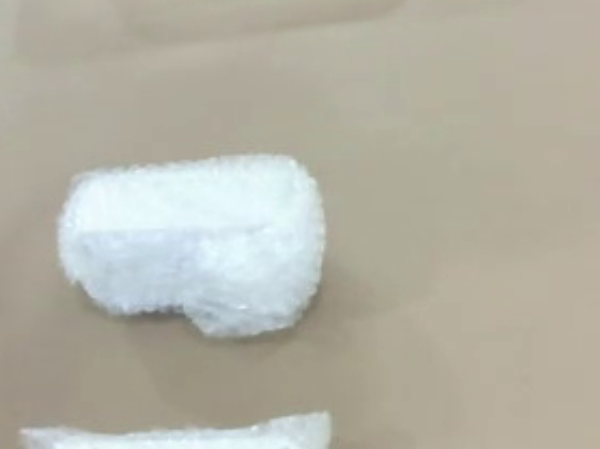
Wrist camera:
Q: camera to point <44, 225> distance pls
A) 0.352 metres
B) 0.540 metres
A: B) 0.540 metres
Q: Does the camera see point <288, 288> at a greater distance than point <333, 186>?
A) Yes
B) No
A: B) No
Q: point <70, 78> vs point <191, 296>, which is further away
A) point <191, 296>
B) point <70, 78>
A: B) point <70, 78>
